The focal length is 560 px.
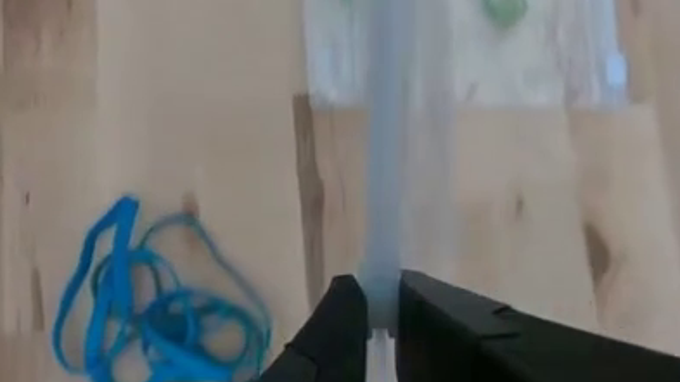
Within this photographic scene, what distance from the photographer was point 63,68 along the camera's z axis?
257 mm

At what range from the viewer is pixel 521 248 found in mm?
261

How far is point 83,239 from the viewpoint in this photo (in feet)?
0.801

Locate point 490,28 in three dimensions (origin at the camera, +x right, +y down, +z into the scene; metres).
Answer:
(0.074, -0.080, 0.279)

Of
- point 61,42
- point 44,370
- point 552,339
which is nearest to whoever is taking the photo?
point 552,339

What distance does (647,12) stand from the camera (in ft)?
0.946

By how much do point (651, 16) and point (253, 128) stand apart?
0.681ft

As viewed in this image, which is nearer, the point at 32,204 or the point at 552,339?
the point at 552,339

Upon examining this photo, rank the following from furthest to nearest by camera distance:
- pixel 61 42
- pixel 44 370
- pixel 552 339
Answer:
1. pixel 61 42
2. pixel 44 370
3. pixel 552 339

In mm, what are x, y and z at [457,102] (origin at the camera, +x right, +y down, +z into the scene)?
(56, -42, 271)

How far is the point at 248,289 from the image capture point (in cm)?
24.7

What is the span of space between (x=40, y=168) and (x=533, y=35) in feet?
0.796

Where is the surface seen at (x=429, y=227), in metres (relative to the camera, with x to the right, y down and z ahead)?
(0.041, 0.017, 0.259)

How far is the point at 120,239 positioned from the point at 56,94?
0.247ft

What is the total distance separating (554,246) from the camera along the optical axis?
0.262 m

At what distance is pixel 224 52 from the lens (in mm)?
265

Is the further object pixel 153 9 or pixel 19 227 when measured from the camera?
pixel 153 9

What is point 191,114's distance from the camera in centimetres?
25.9

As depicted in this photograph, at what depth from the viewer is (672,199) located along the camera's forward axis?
272 millimetres

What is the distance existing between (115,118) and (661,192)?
0.260 metres

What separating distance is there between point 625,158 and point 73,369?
0.270m

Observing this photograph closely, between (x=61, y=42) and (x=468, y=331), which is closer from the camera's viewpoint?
(x=468, y=331)

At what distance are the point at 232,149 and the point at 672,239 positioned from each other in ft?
0.690
